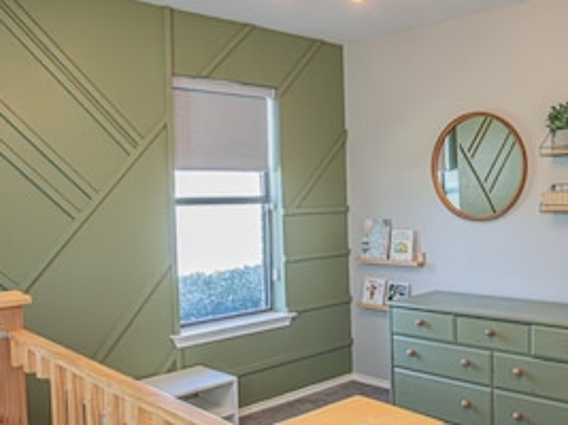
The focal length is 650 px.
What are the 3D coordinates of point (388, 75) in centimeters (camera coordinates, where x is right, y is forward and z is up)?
(72, 430, 93)

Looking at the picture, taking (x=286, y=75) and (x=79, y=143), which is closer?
(x=79, y=143)

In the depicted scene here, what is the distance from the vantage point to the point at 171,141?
12.3 feet

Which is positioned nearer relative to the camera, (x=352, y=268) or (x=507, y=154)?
(x=507, y=154)

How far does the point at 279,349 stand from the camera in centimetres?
425

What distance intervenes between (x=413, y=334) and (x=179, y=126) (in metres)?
1.78

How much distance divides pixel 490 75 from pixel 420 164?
0.75 m

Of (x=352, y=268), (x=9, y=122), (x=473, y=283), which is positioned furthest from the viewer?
(x=352, y=268)

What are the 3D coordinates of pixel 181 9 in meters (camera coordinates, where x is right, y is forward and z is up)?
(-0.55, 3.74, 1.15)

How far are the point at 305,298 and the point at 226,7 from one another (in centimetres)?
193

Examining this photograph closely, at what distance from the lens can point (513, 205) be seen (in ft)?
11.9

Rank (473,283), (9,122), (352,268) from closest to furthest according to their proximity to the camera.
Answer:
(9,122)
(473,283)
(352,268)

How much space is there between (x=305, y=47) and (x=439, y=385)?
2.35m

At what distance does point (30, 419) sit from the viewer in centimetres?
323

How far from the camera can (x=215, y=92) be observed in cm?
398

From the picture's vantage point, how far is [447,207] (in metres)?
3.99

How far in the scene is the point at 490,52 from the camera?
3706 mm

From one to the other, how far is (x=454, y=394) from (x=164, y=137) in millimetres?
2116

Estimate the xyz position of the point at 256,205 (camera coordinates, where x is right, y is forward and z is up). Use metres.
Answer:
(-0.15, 4.23, 0.05)

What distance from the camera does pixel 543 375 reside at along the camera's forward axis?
2.99 m

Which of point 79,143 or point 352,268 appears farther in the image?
point 352,268

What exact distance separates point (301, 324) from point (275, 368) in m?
0.34

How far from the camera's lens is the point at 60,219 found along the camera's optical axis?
3.38 meters
